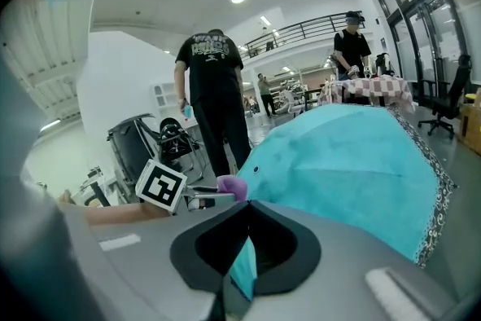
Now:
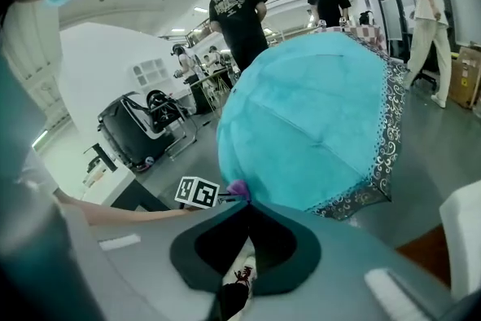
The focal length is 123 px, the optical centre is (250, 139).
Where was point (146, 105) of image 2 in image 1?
[158, 131]
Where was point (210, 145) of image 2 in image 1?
hidden
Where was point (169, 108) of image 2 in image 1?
[181, 141]
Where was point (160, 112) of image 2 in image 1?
[171, 143]
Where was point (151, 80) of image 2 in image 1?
[170, 102]
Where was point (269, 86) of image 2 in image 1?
[306, 201]
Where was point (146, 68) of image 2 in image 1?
[167, 89]
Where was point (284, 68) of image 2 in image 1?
[329, 182]
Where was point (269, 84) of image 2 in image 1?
[306, 197]
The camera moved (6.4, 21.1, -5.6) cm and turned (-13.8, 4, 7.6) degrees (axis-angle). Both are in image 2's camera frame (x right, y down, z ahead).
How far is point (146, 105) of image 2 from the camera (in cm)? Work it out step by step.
Match in image 1: (158, 131)
Lens distortion: too large to triangulate
Depth by eye ~ 151.8 cm
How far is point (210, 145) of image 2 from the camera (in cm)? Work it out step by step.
Match in image 1: hidden, so can't triangulate
Depth by eye ~ 139.2 cm
